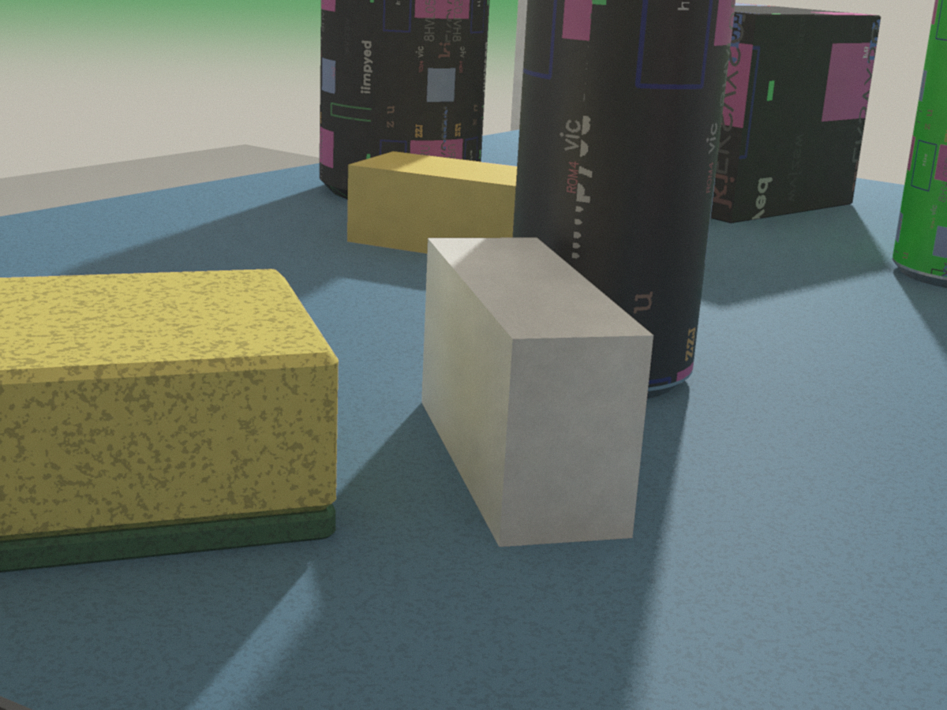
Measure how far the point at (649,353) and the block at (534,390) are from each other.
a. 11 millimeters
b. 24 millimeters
b

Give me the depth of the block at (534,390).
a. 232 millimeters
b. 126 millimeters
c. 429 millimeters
a

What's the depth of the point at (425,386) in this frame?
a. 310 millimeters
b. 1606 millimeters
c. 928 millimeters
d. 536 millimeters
a

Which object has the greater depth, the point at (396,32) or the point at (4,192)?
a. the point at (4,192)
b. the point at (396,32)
a

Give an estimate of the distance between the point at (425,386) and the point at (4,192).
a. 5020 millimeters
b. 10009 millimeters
a

